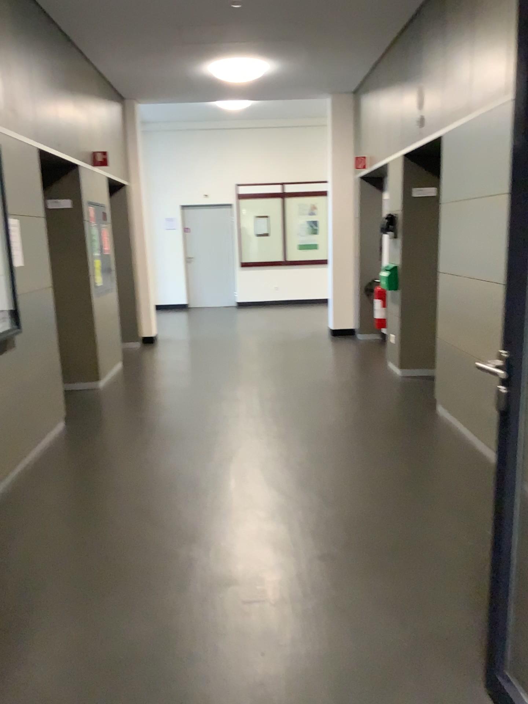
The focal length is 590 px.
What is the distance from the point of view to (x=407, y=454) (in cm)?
378

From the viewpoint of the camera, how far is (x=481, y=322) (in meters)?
3.58

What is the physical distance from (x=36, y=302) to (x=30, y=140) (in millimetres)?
1170

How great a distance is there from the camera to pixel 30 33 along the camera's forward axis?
3.94 m

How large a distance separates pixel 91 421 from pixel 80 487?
1.25 metres

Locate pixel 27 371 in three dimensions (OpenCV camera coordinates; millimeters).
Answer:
(-1587, 143, 3912)

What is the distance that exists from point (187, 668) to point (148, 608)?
381 mm

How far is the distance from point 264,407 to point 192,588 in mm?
2533

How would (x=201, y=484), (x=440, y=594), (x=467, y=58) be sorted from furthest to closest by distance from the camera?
(x=467, y=58), (x=201, y=484), (x=440, y=594)

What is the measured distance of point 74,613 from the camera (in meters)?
2.27

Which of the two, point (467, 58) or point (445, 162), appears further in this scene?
point (445, 162)

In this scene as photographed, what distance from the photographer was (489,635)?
1.77m

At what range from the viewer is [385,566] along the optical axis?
8.27 ft

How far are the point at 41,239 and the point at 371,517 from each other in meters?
2.88

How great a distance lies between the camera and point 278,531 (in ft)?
9.35

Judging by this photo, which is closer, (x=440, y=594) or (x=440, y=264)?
(x=440, y=594)

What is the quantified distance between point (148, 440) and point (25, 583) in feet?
5.68

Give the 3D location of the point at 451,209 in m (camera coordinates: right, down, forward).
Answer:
(1.32, -1.00, 4.16)

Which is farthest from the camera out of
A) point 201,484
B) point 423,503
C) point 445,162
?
point 445,162

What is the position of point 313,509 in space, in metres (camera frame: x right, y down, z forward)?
(0.25, 0.83, 3.07)

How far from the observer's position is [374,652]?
2.01 meters

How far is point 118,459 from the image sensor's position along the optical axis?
3824mm

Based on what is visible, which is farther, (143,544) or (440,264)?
(440,264)
